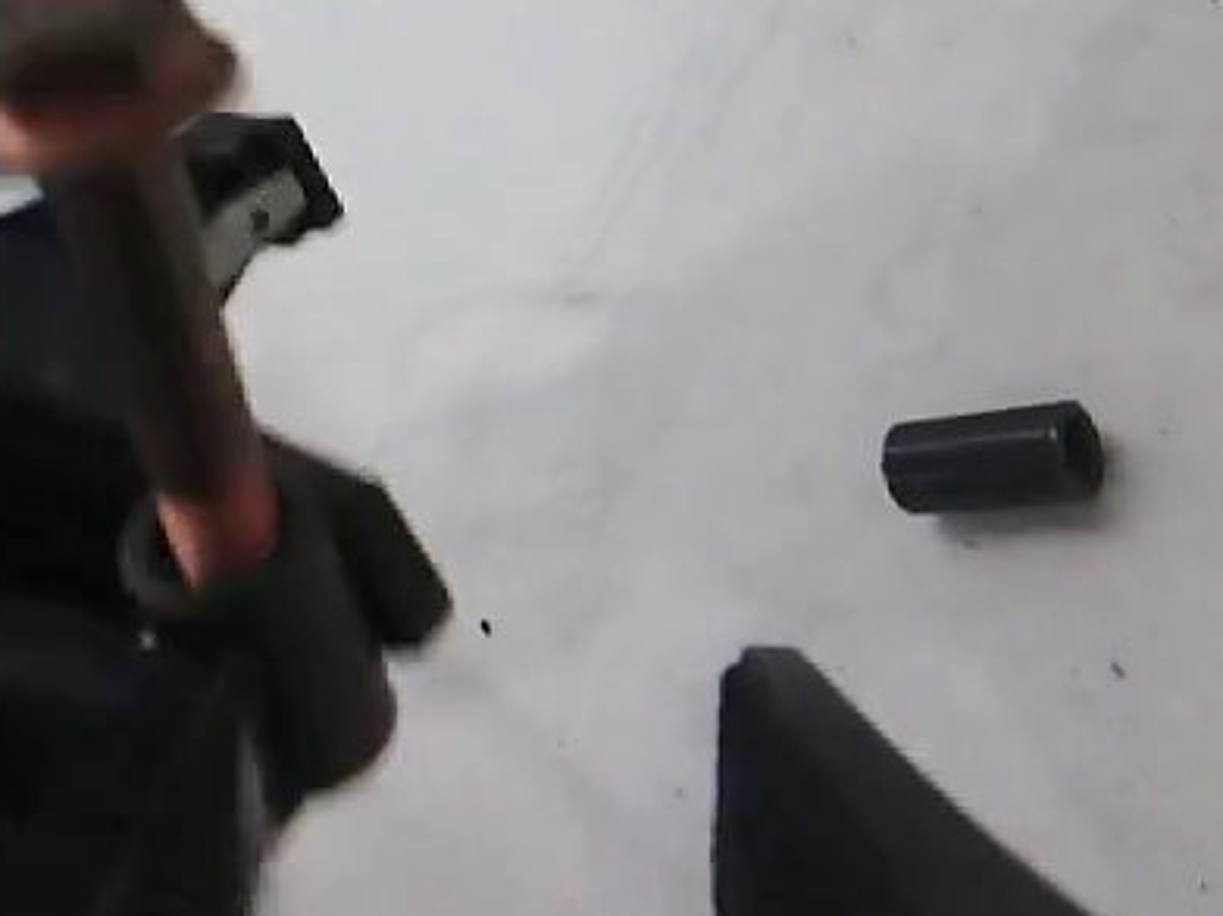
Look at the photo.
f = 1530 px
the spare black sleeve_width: 2 cm
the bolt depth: 12 cm
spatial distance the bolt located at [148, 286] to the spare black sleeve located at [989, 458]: 19 cm
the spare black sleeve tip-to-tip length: 4 cm
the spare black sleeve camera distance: 27 cm
